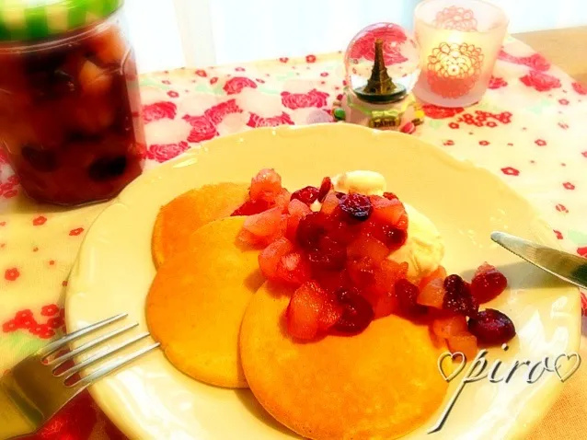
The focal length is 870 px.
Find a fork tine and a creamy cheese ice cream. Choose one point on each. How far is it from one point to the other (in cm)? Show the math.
Fork tine: pixel (99, 356), depth ≈ 34.7 cm
Creamy cheese ice cream: pixel (418, 225), depth ≈ 39.6 cm
Gap in the image plane ≈ 14.4 cm
Depth gap = 39.6 − 34.7 = 4.9 cm
Straight-line distance = √(gap in the image plane² + depth gap²) = √(14.4² + 4.9²) = 15.2 cm
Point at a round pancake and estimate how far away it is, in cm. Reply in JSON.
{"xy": [205, 304], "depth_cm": 36.5}
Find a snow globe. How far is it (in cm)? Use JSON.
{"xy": [381, 80], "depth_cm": 51.0}
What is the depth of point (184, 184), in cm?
44.1
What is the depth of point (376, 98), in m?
0.51
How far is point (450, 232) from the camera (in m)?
0.42
